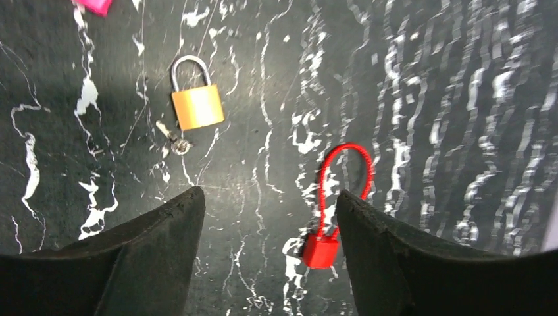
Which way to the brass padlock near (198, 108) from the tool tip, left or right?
left

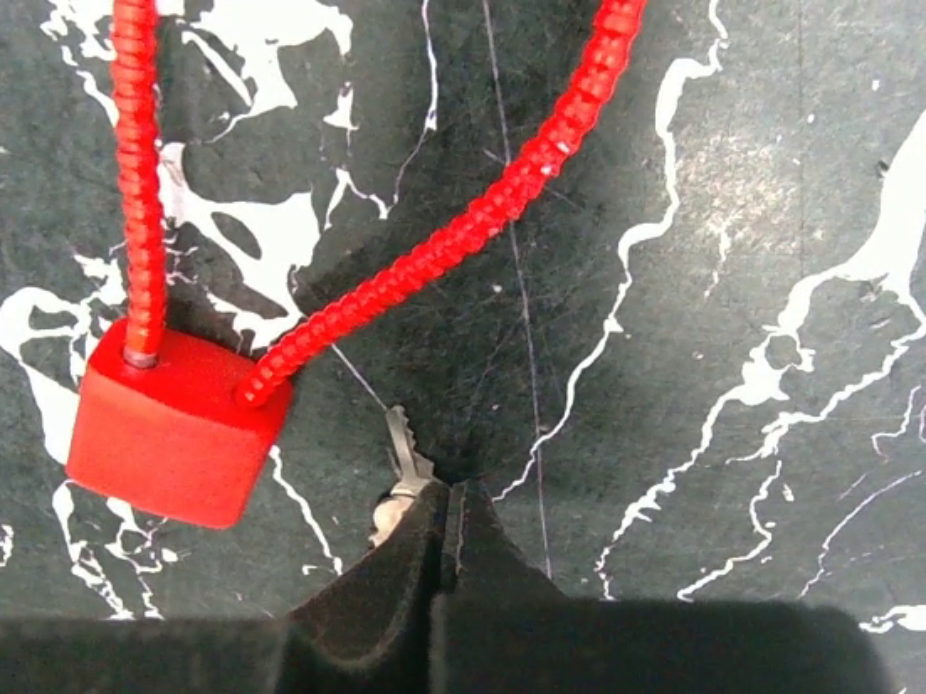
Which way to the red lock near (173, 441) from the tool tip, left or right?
left

